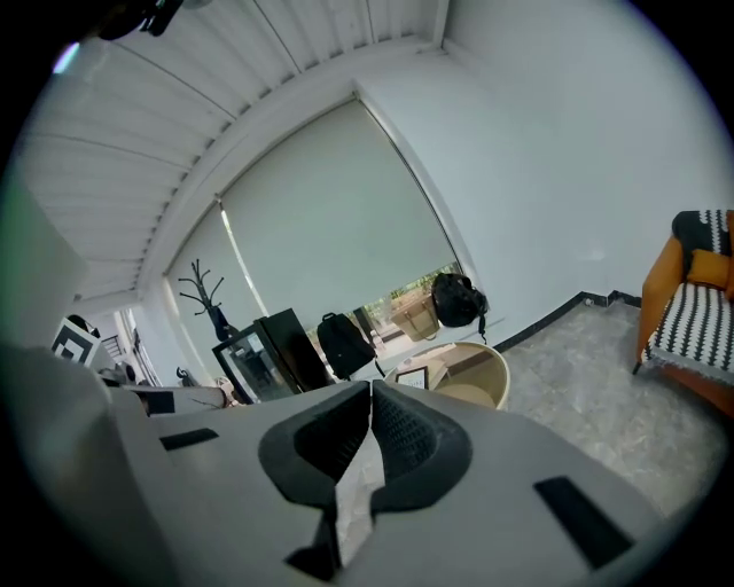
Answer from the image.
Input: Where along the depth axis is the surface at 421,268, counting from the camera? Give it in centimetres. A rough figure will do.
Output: The surface at 421,268 sits about 138 centimetres away.
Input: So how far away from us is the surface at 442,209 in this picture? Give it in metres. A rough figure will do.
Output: The depth is 1.18 metres.
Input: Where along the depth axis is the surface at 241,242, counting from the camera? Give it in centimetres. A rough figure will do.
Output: 158 centimetres, roughly.
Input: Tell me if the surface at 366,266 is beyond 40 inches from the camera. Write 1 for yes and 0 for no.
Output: 1
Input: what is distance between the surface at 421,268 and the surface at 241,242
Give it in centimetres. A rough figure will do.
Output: Just about 185 centimetres.
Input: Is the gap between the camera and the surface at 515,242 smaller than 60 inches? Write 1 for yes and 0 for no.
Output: 1
